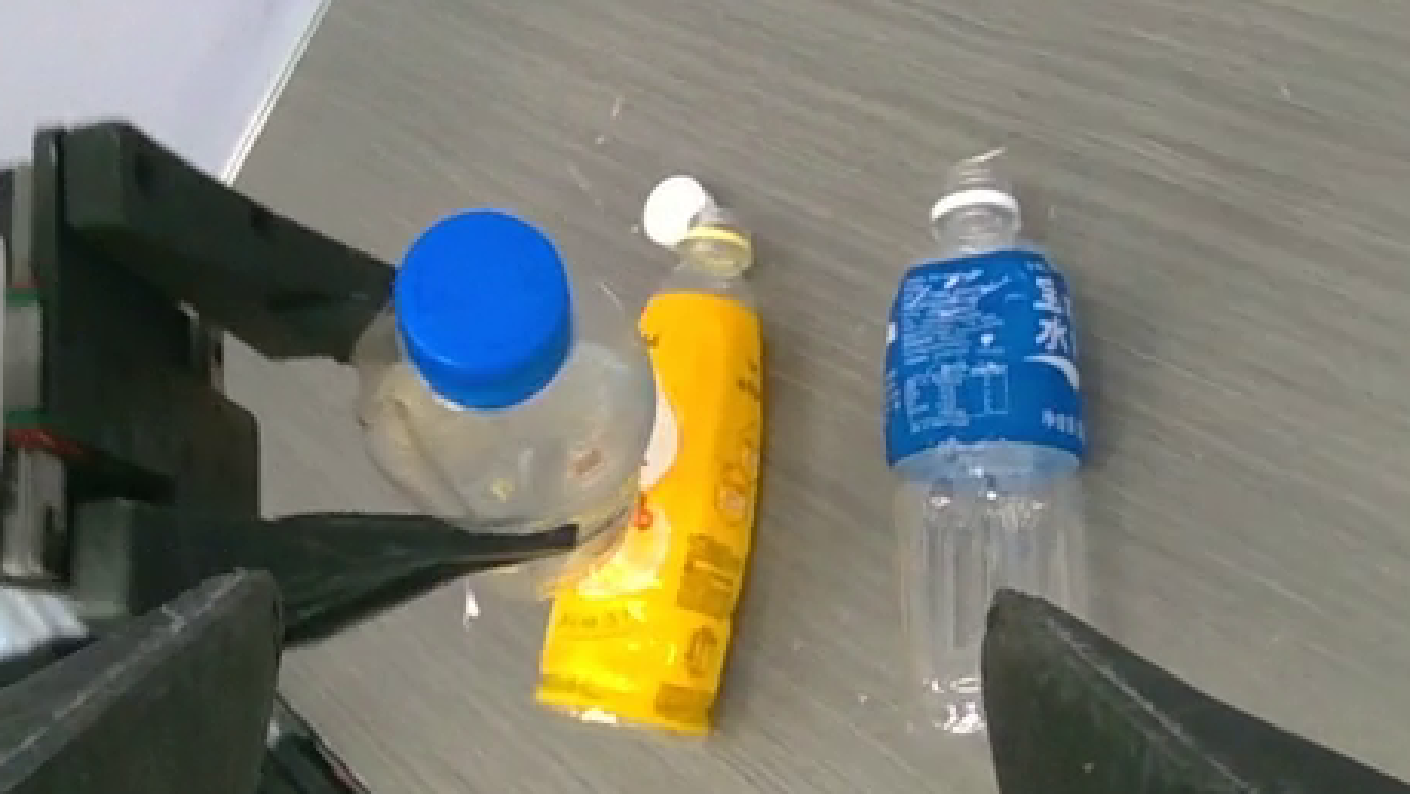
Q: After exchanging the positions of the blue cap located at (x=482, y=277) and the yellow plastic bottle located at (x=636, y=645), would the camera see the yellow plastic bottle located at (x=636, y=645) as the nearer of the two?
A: Yes
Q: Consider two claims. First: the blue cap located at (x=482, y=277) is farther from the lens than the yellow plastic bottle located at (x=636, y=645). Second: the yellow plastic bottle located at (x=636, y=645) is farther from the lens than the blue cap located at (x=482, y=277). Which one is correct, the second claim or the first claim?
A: The second claim
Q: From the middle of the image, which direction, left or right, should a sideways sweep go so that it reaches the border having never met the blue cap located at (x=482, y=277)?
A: Right
